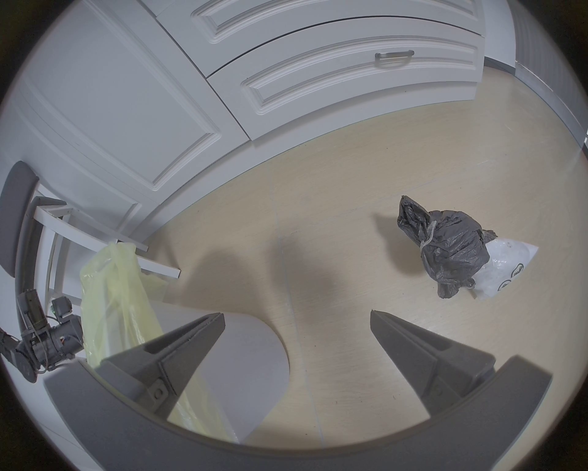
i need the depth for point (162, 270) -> 0.362 metres
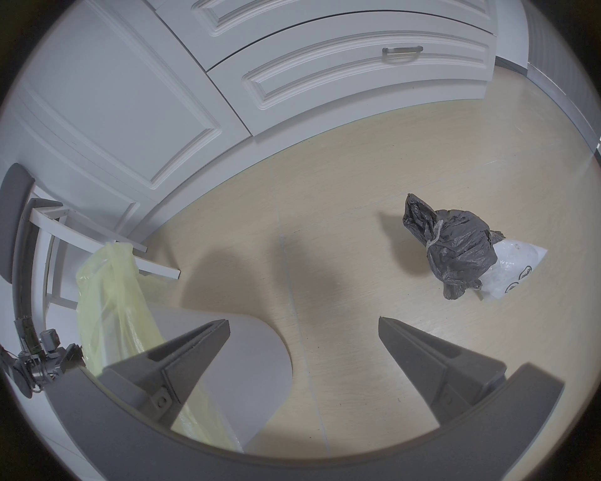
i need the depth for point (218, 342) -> 0.074 metres
